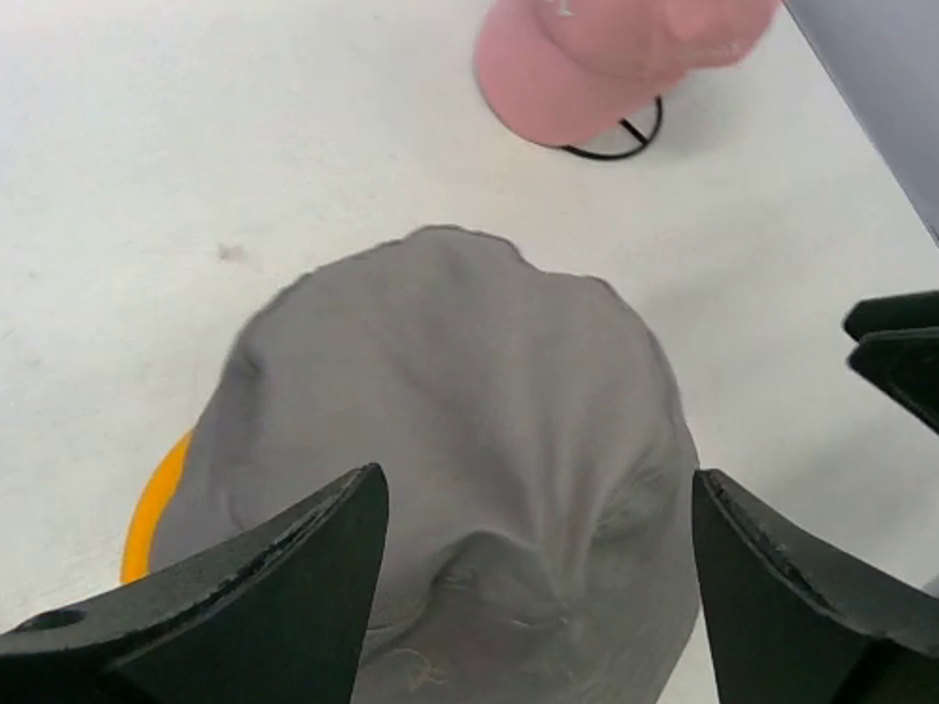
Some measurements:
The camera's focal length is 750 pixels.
distance from camera to the grey hat at <461, 481> (millimeters)	220
